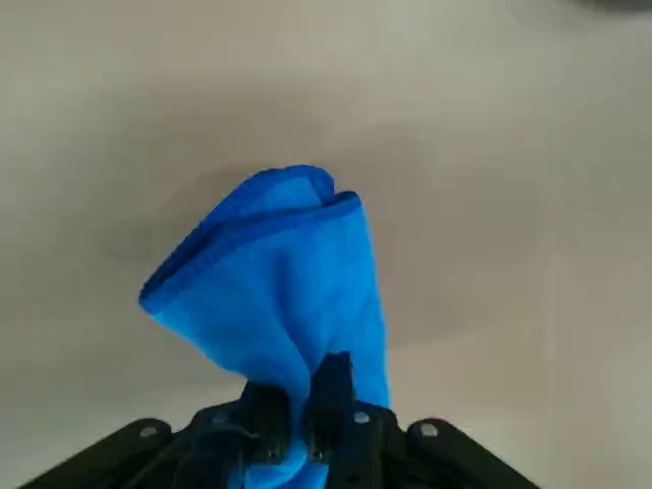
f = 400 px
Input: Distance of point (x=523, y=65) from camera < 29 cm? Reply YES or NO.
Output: YES.
